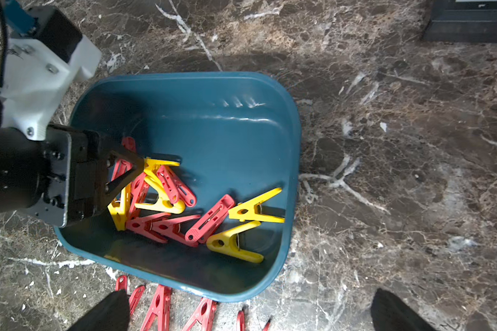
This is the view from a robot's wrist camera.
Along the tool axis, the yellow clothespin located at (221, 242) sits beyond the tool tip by 120 millimetres.
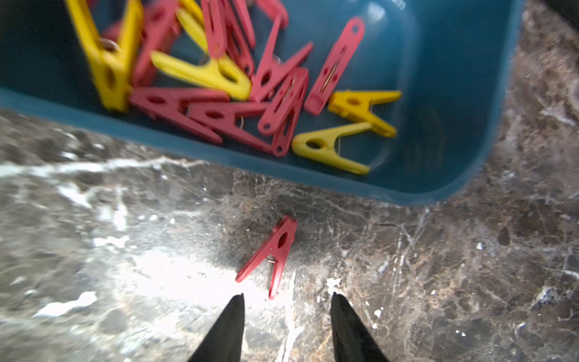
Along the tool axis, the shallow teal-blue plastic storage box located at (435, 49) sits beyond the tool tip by 114 millimetres.
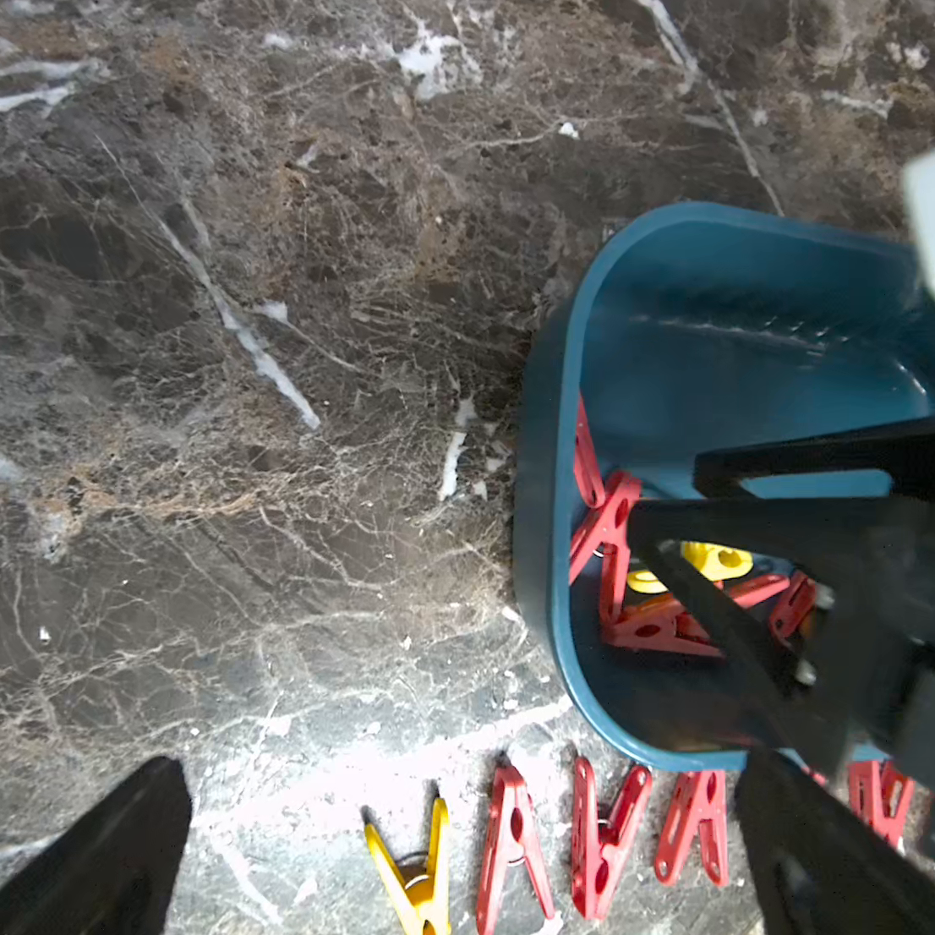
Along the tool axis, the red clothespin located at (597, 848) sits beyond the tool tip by 72 millimetres.
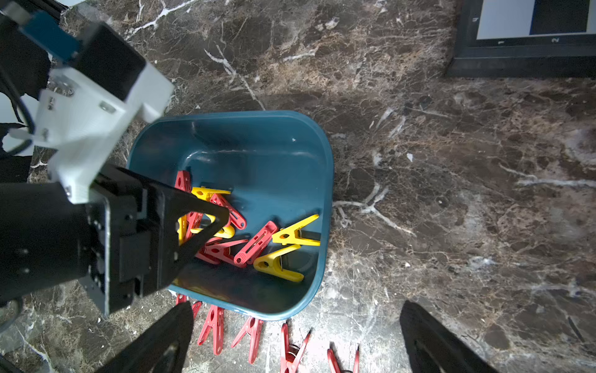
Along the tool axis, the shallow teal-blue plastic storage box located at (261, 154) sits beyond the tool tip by 189 millimetres.
